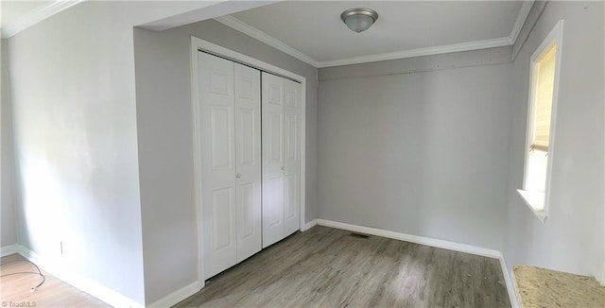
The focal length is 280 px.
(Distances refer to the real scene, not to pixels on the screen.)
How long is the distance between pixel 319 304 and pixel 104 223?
1822 millimetres

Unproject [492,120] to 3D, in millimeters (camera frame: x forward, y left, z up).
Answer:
(3068, -2086, 368)

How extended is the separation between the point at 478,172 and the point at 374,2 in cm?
224

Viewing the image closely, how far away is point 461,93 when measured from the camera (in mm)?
3211

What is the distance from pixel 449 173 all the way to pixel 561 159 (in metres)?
2.11

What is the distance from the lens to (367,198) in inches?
152

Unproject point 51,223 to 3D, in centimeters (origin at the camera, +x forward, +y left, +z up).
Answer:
(269, 241, -67)

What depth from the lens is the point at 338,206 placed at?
13.4 ft

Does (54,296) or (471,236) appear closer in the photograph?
(54,296)

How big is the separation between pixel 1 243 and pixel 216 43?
3262mm

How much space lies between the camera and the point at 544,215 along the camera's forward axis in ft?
4.85

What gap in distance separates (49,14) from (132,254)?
218cm

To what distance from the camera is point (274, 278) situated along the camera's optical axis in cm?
267

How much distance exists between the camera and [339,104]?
395 cm

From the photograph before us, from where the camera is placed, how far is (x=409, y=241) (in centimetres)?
360

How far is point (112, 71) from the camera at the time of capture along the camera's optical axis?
2020 mm

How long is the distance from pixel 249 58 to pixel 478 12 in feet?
6.85

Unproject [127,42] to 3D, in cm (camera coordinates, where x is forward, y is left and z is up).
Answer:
(192, 120, 77)

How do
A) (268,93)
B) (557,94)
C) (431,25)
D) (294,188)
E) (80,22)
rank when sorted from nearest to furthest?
(557,94), (80,22), (431,25), (268,93), (294,188)

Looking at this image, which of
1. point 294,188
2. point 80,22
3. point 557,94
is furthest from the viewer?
point 294,188

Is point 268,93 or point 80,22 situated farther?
point 268,93

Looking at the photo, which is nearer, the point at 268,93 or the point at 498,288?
the point at 498,288

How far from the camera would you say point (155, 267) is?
207 centimetres
